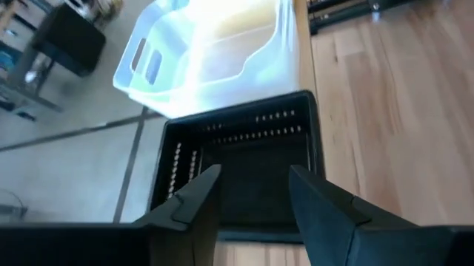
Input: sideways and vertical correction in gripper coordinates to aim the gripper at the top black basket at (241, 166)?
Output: Left 0.8 cm, then down 6.6 cm
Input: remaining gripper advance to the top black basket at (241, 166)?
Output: 13.8 cm
